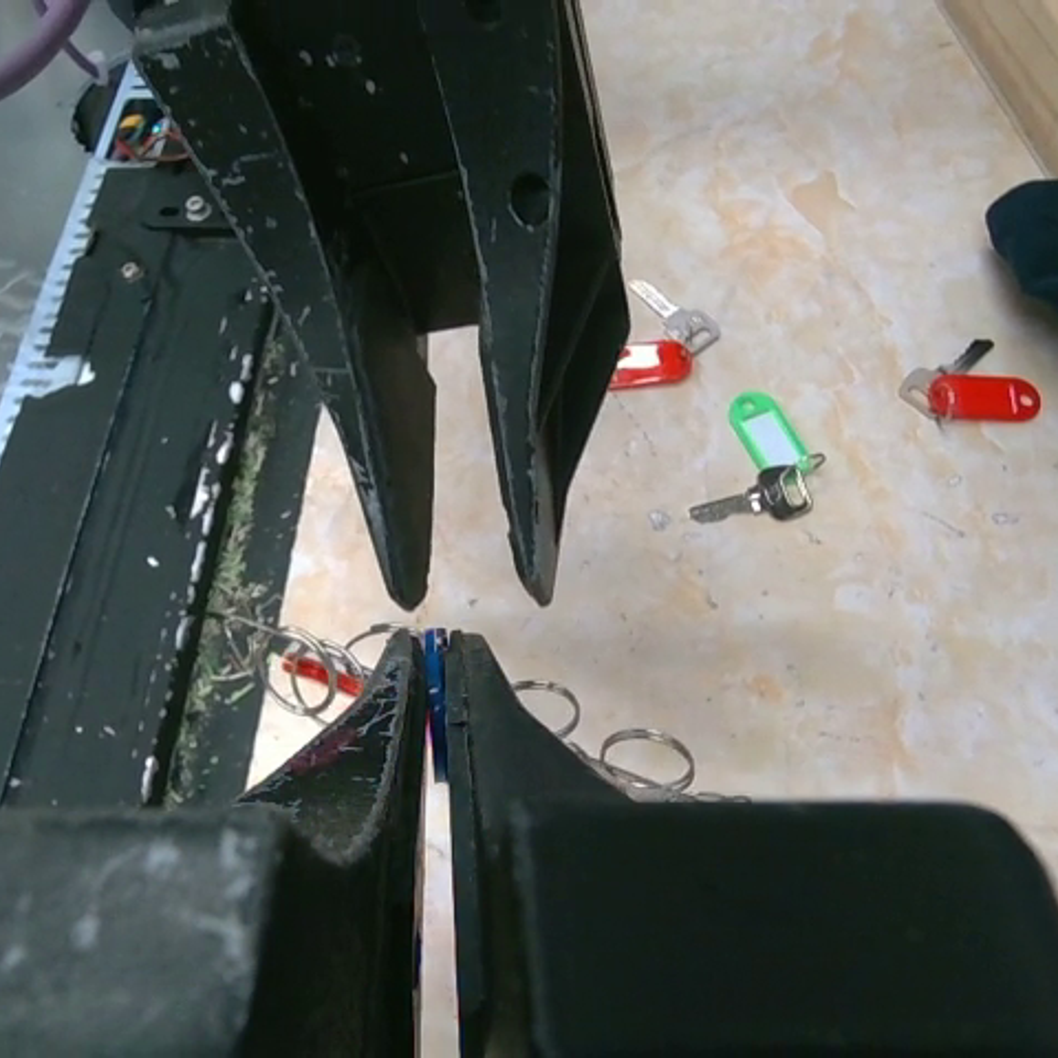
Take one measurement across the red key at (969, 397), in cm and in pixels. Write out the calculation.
Physical size ≈ 4.9 cm
Endpoints: (928, 396), (1038, 400)
Apparent size = √((1038 − 928)² + (400 − 396)²) = 110 px
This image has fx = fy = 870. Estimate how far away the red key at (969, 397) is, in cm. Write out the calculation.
Distance from the camera = focal length × physical size ÷ apparent size = 870 × 4.9 ÷ 110 = 38.8 cm
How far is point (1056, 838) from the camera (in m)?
0.317
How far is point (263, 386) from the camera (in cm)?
44.6
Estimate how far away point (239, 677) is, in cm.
38.9
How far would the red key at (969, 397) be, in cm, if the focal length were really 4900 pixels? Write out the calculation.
Distance from the camera = focal length × physical size ÷ apparent size = 4900 × 4.9 ÷ 110 = 218.3 cm
